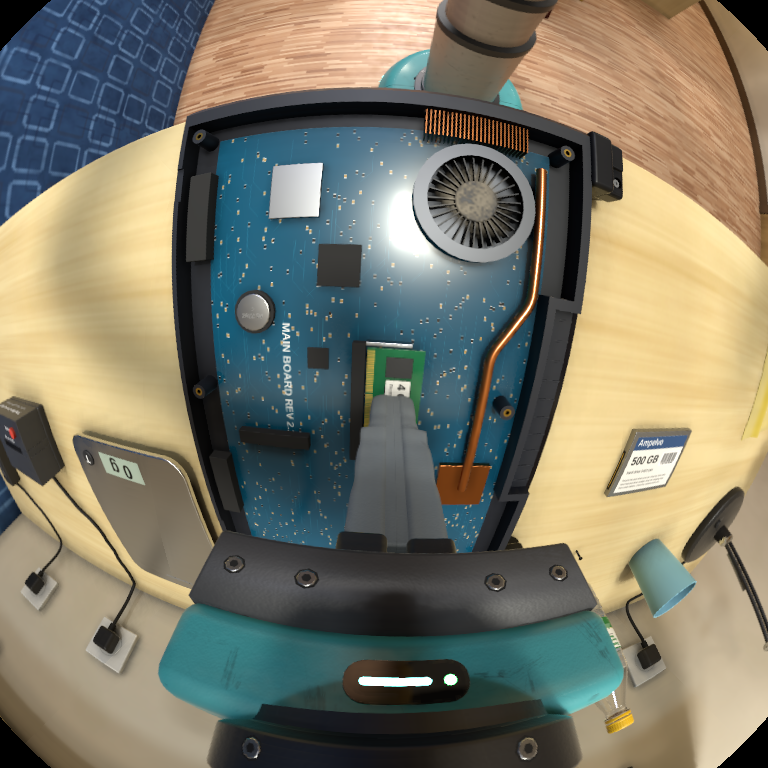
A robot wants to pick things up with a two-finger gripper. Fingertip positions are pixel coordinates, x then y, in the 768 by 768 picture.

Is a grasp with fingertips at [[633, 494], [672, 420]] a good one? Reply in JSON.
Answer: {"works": true}

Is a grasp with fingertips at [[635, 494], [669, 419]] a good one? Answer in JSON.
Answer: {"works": true}

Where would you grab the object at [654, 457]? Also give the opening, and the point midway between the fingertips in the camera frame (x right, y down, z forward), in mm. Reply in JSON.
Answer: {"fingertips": [[632, 496], [668, 418]], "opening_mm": 90, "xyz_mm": [258, 73, 210]}

